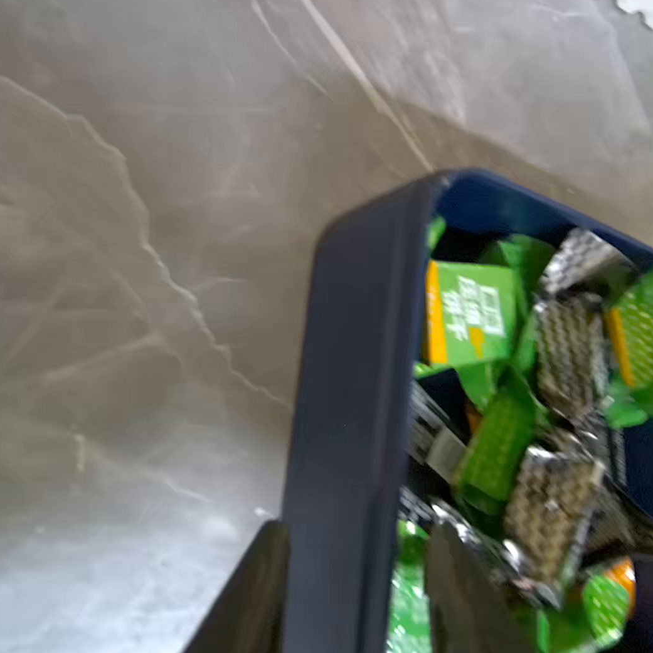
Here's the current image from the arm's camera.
1. What is the projected distance from the fingertips to the dark blue storage box at pixel 345,473 along the approach direction?
2 centimeters
